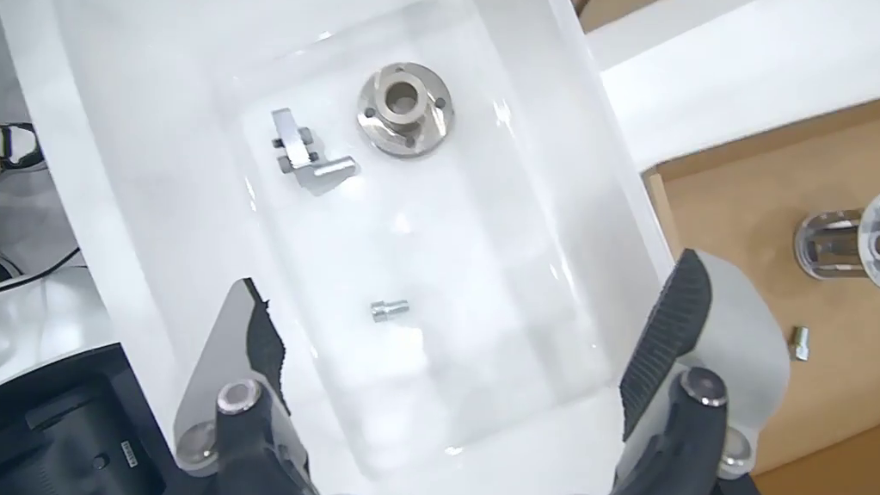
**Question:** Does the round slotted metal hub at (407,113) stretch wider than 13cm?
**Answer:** No

